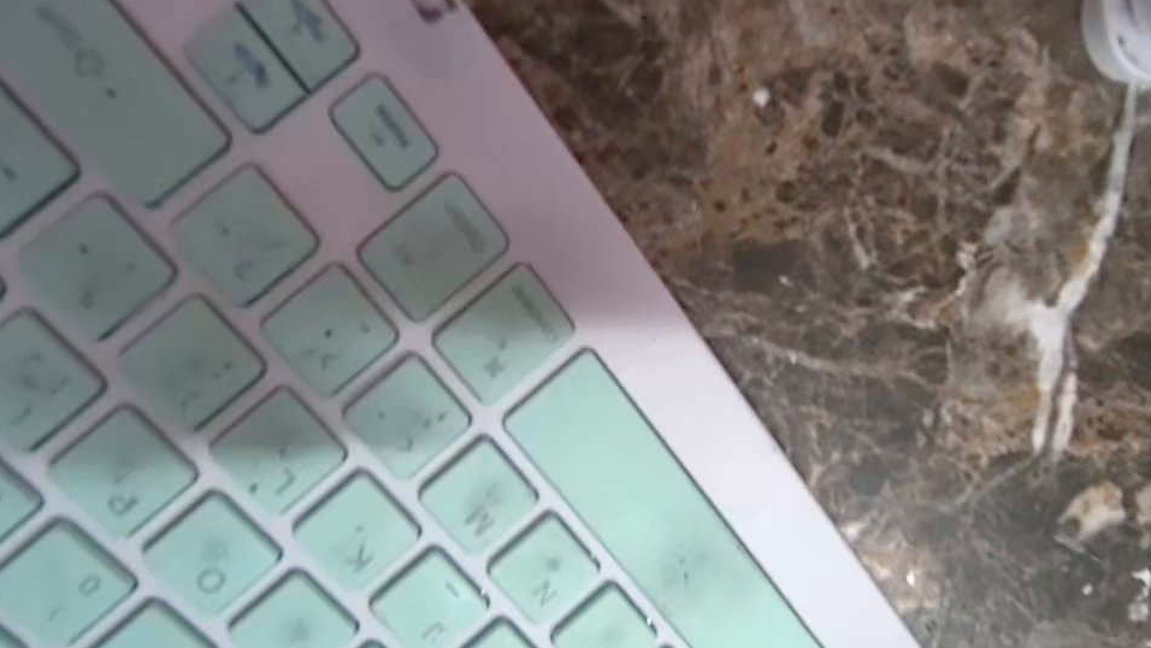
Tell me the distance between the camera and the green keypad at (241, 236). Round it. Spell it out.
twelve centimetres

